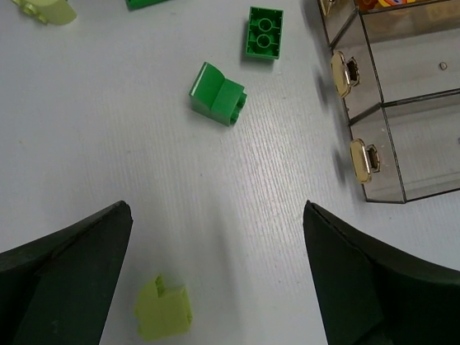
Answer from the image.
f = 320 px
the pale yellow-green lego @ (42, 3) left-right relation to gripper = Left
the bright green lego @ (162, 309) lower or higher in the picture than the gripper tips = Lower
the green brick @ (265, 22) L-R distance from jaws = Right: 38mm
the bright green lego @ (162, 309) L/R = Left
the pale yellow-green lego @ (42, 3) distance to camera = 285mm
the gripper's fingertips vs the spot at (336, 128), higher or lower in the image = Lower
